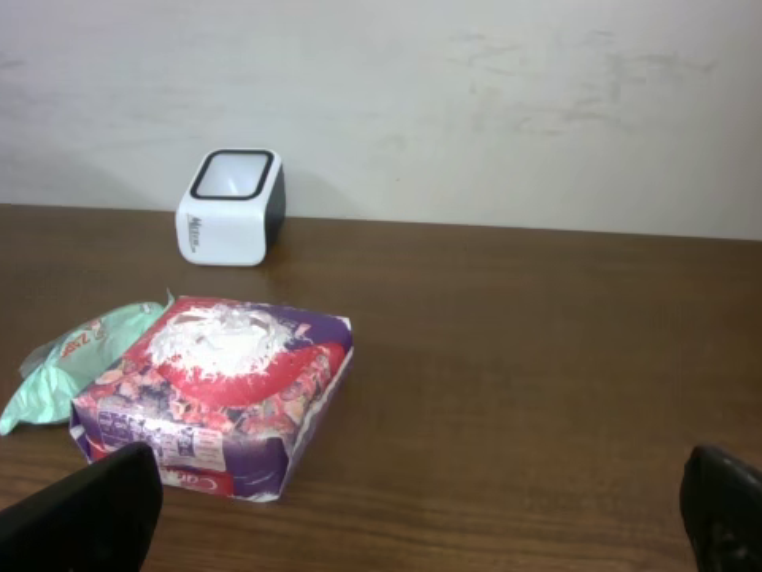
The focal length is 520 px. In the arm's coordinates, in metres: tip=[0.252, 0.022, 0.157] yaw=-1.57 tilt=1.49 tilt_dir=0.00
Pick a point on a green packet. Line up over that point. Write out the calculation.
Green packet: at (59, 367)
Where the gripper would land: below the picture
Offset right in the picture ≈ -0.222 m
Offset up in the picture ≈ 0.188 m
Picture right, in the arm's axes = (cos(yaw), sin(yaw)) = (cos(-1.57), sin(-1.57)) = (0.001, -1.000)
Picture up, in the arm's axes = (-sin(yaw), cos(yaw)) = (1.000, 0.001)
Move = offset right × picture right + offset up × picture up = -0.222 × (0.001, -1.000) + 0.188 × (1.000, 0.001) = (0.188, 0.222) m
Goal = tip + move = (0.252, 0.022) + (0.188, 0.222) = (0.440, 0.244) m
Length of the move = √(0.188² + 0.222²) = 0.291 m
Lined up already (within 0.02 m)? 0.291 ≥ 0.02, so no
